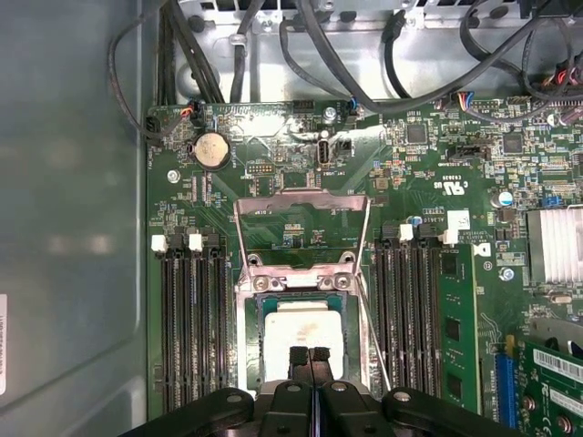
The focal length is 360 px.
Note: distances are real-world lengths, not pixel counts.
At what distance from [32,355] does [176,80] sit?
180mm

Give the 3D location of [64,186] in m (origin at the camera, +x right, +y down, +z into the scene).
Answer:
(-0.087, -0.014, 0.139)

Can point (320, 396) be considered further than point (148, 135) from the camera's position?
No

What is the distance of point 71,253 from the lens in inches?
5.64

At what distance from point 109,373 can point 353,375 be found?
0.421ft

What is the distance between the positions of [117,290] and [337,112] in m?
0.158

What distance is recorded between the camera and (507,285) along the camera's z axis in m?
0.210

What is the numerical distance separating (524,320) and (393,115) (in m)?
0.143

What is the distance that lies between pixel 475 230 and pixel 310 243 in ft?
0.323

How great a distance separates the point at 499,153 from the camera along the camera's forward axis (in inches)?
8.50

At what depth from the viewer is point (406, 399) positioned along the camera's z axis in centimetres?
10.2

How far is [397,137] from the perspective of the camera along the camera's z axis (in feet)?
0.712

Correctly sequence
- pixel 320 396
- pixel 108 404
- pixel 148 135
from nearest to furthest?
pixel 320 396 → pixel 108 404 → pixel 148 135

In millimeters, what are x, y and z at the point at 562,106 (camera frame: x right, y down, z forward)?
(167, -71, 218)

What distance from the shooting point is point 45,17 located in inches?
5.04

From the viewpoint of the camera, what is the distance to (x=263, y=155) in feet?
0.709

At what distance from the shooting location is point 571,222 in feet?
0.654

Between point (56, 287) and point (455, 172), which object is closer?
point (56, 287)

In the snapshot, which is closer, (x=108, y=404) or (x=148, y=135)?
(x=108, y=404)

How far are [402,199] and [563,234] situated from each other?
0.292 ft

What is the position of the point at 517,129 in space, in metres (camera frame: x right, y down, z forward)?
(0.139, -0.056, 0.217)

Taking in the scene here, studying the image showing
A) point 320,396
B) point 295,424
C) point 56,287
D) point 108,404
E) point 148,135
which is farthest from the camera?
point 148,135

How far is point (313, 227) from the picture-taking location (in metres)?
0.213
